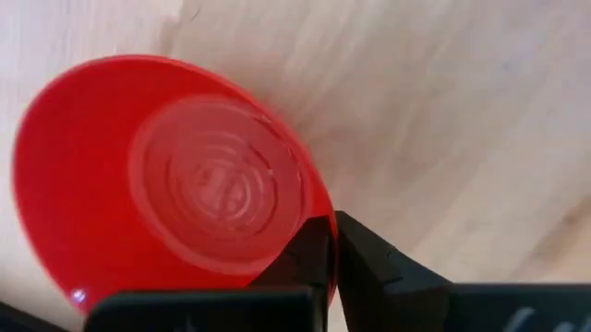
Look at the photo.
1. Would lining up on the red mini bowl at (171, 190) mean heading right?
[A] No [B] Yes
[A] No
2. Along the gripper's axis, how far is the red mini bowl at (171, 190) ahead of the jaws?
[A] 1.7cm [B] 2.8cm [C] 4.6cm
[B] 2.8cm
